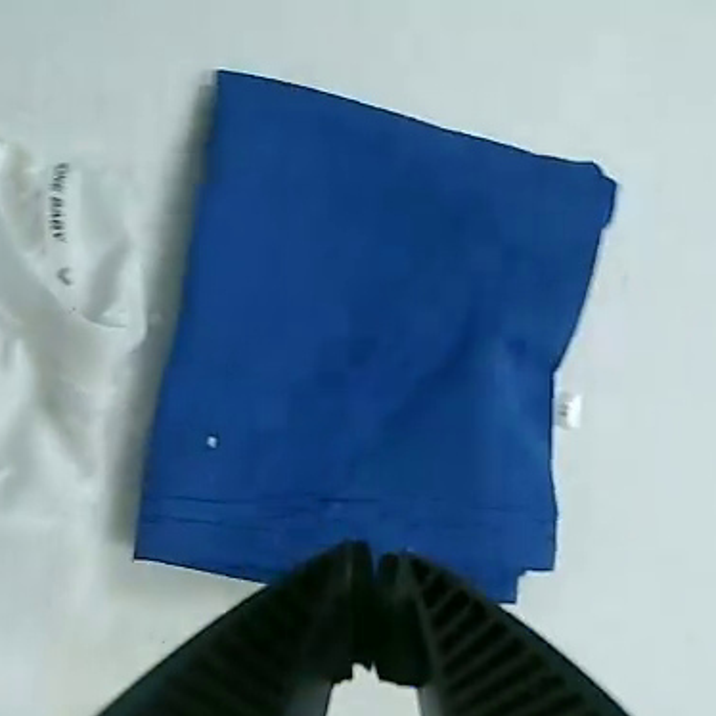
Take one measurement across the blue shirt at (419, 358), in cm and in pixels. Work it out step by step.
True size ≈ 13.0 cm
Edges: (179, 314), (554, 383)
Apparent size = sqrt((554 - 179)^2 + (383 - 314)^2) = 381 px
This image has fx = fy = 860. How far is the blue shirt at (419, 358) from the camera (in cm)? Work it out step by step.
Depth = focal length * true size / apparent size = 860 * 13.0 / 381 = 29.3 cm
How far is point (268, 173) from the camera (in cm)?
28.6
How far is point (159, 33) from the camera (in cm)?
29.6
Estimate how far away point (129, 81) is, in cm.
29.3
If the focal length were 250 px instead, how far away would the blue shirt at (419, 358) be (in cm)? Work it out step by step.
Depth = focal length * true size / apparent size = 250 * 13.0 / 381 = 8.5 cm
